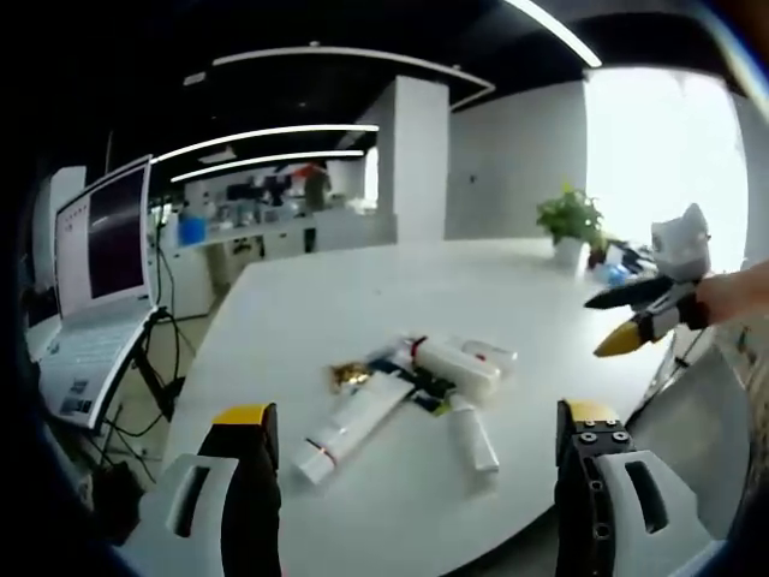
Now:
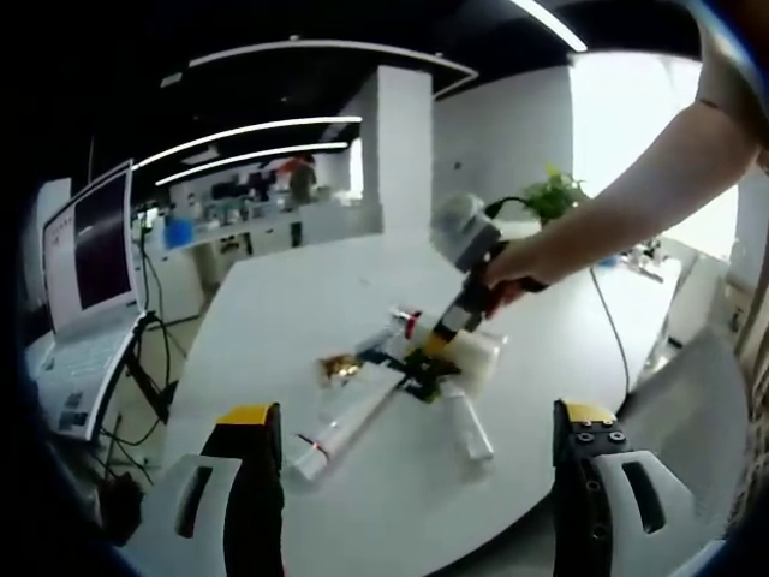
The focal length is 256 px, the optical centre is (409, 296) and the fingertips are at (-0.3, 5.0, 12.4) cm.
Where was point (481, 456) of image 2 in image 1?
[487, 468]
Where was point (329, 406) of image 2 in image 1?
[339, 413]
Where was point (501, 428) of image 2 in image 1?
[508, 440]
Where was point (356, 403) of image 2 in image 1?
[365, 411]
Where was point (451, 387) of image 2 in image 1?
[459, 400]
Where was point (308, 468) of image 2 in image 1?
[314, 472]
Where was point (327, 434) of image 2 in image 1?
[335, 440]
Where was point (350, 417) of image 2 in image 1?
[358, 424]
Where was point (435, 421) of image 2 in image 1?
[443, 432]
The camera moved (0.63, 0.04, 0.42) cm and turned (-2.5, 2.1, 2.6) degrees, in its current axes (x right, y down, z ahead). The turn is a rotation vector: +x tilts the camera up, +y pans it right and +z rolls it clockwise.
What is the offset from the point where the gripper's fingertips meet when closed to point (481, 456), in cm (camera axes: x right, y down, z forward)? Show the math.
Match in image 1: (487, 468)
Lens distortion: too large to triangulate
Estimated depth: about 19.6 cm
Right of the camera: about 6.7 cm
Down from the camera: about 14.8 cm
From the fingertips = (right, down, depth) - fingertips = (6.7, 14.8, 19.6) - (-0.3, 5.0, 12.4) = (7.0, 9.8, 7.2) cm
Between the fingers? no
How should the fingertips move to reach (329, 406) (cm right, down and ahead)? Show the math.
Match in image 1: (339, 413)
Lens distortion: small
With the camera's turn undone = (339, 413) rotated by (2.5, -2.1, -2.6) degrees = (335, 404)
Disparity in x = 335 - 329 = 6 px, too small to triangulate
Estimated depth: about 25.7 cm
Right of the camera: about -8.9 cm
Down from the camera: about 12.4 cm
From the fingertips = (right, down, depth) - fingertips = (-8.9, 12.4, 25.7) - (-0.3, 5.0, 12.4) = (-8.6, 7.4, 13.3) cm
Between the fingers? no
